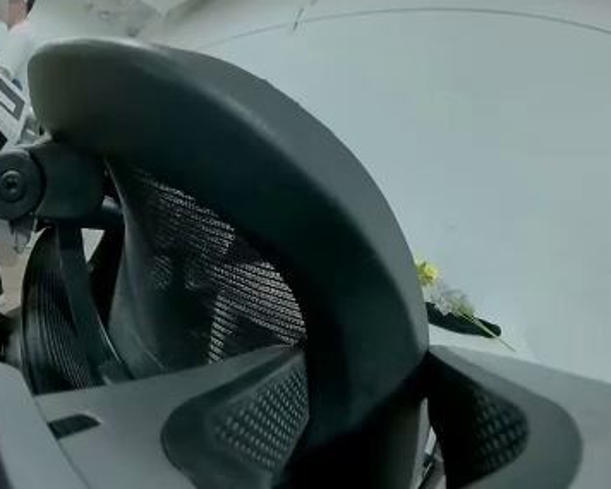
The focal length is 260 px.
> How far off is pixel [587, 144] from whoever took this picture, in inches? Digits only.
23.7
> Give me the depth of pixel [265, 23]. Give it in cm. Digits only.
172.9
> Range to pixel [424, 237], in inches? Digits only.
38.7
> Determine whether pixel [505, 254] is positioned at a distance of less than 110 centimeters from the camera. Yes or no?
yes
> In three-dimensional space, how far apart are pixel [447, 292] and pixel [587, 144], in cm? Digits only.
84.6
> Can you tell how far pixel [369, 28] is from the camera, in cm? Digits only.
119.0
